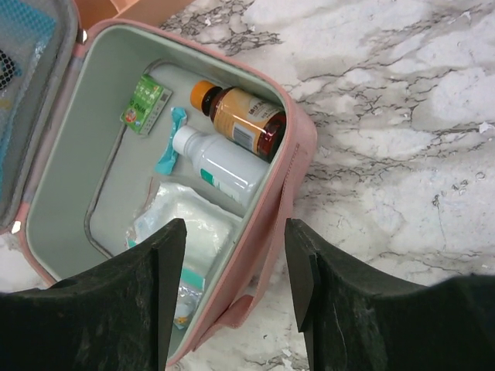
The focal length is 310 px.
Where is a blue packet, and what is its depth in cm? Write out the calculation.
Position in the image: (165, 164)
Edges: (162, 174), (181, 107)
Size in the image = √((181 - 162)² + (174 - 107)²) = 70 px
True size ≈ 7.4 cm
Depth = focal length · true size / size in the image = 310 · 7.4 / 70 = 32.8 cm
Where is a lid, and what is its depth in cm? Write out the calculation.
Position in the image: (202, 88)
Edges: (193, 106), (207, 81)
Size in the image = √((207 - 193)² + (106 - 81)²) = 29 px
True size ≈ 2.6 cm
Depth = focal length · true size / size in the image = 310 · 2.6 / 29 = 27.8 cm
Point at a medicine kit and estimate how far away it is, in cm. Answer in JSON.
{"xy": [136, 129], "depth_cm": 33.3}
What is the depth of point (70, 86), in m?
0.290
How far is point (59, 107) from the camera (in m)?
0.293
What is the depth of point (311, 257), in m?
0.094
